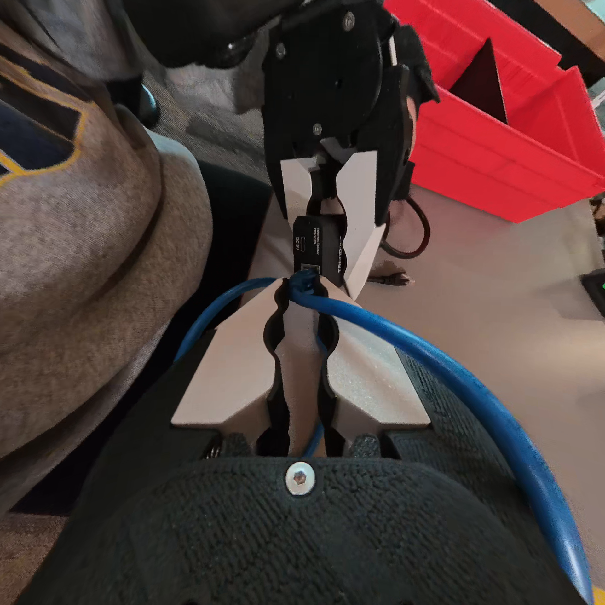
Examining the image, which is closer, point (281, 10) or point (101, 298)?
point (281, 10)

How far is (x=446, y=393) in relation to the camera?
0.234 ft

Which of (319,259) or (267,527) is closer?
(267,527)

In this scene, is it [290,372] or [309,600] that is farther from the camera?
[290,372]

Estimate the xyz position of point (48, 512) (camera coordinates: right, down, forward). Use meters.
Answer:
(-0.215, 0.178, 0.215)

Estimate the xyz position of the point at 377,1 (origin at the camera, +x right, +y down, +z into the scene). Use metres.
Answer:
(0.032, -0.127, 0.107)

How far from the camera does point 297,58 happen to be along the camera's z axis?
0.437 feet

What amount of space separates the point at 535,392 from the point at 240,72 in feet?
1.46

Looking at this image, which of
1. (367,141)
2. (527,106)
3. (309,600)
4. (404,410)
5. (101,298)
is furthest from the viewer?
(527,106)

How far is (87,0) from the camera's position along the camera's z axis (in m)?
0.18

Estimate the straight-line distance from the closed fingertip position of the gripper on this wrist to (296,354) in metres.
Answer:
0.09

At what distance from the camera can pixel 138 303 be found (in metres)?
0.19

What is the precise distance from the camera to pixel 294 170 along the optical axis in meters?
0.17

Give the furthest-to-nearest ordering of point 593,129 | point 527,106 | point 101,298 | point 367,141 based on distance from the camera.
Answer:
1. point 527,106
2. point 593,129
3. point 101,298
4. point 367,141

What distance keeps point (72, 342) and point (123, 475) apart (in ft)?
0.53

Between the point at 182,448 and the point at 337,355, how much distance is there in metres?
0.05

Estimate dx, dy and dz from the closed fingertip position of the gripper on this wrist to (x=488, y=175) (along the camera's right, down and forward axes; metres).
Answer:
(0.214, -0.133, 0.139)

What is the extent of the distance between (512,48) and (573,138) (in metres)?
0.14

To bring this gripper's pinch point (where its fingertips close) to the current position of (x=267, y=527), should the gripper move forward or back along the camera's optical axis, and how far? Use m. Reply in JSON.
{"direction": "back", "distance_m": 0.109}

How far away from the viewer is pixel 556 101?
1.201 feet

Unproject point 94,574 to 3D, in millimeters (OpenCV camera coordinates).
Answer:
(-32, 42, 39)

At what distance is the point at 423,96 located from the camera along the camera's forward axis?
16.0 cm

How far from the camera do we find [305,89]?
0.14 m

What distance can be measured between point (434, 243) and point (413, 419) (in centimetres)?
30.5

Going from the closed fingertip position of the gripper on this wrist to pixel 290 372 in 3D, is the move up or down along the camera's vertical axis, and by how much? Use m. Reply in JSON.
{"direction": "down", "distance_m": 0.072}

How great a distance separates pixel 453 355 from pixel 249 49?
302 mm

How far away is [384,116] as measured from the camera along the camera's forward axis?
126 mm
